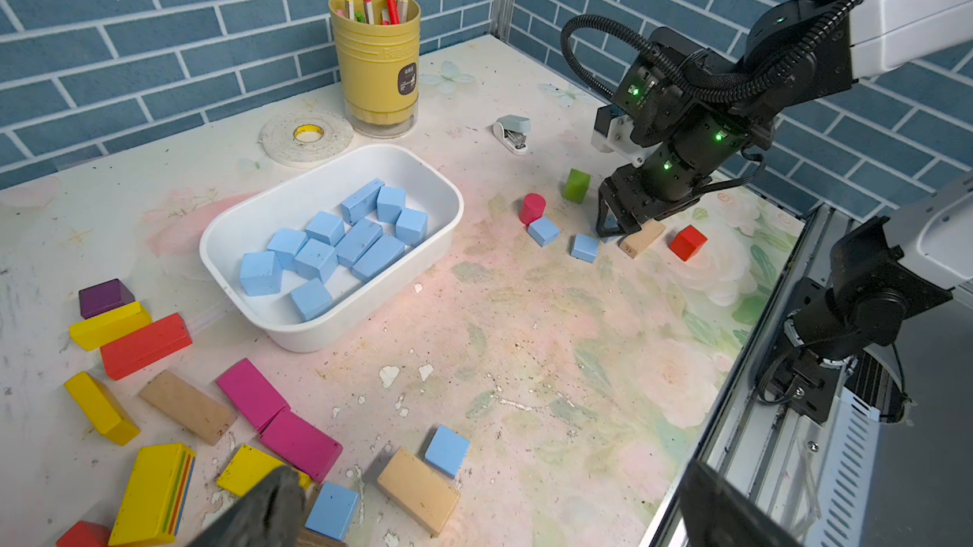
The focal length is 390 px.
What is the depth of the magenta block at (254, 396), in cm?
34.9
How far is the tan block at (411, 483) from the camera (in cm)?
28.4
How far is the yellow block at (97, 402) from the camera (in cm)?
31.1
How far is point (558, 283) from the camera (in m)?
0.467
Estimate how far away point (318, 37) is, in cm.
61.7
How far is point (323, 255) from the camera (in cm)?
40.0
